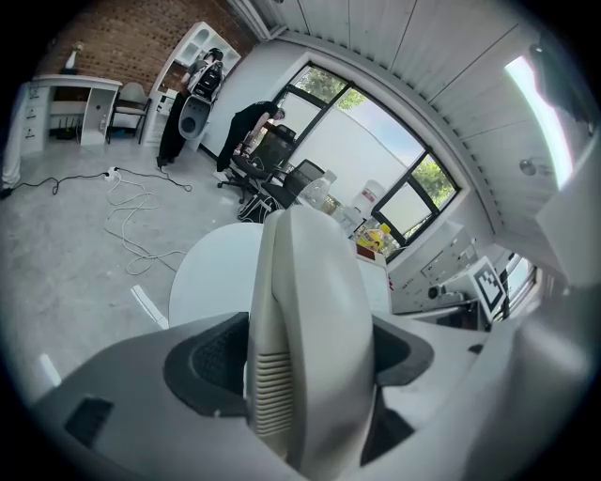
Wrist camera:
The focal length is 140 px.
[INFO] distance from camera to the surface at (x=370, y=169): 2.05 m
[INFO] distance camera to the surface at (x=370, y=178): 2.09 m
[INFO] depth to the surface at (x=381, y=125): 1.77 m
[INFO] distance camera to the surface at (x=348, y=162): 2.08 m
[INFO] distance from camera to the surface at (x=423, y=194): 1.91 m
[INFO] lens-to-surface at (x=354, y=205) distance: 1.84 m
